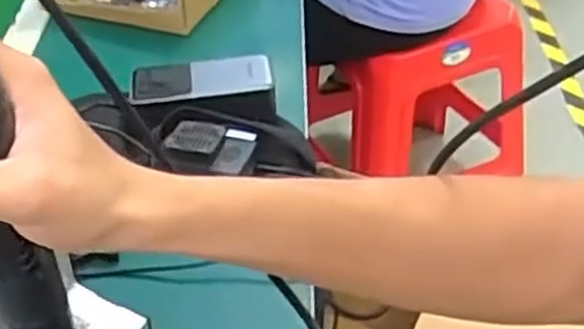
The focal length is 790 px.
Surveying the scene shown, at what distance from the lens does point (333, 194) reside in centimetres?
39.9

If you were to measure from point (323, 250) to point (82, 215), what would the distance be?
123mm

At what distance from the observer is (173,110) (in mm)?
704

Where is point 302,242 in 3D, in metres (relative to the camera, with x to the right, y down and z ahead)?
(0.004, 0.038, 0.389)

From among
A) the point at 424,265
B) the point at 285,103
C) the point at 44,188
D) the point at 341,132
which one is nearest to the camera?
the point at 44,188

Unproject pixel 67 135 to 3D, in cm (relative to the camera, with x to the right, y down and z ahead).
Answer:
(-9.7, -1.2, 33.6)

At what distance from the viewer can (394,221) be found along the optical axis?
0.400m

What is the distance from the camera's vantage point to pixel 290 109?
0.890 meters

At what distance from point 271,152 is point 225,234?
0.304m

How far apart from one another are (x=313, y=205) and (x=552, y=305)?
5.36 inches

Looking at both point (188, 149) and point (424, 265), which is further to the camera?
point (188, 149)

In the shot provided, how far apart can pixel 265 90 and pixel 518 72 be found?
0.887 m

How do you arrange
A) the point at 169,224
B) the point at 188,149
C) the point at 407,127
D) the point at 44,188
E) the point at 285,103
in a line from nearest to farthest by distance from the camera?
the point at 44,188 → the point at 169,224 → the point at 188,149 → the point at 285,103 → the point at 407,127

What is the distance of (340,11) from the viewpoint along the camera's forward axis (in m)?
1.326

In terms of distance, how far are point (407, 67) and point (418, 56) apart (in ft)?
0.236

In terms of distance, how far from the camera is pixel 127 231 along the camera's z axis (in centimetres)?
35.2

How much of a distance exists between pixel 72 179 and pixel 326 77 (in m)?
1.601

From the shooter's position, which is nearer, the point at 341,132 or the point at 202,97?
the point at 202,97

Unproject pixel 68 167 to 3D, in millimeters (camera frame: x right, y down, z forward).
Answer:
(-94, 1, 328)

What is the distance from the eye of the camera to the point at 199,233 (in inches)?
14.59

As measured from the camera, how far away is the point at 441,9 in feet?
4.353

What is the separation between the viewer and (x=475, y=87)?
179.3 centimetres

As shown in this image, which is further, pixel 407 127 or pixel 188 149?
pixel 407 127
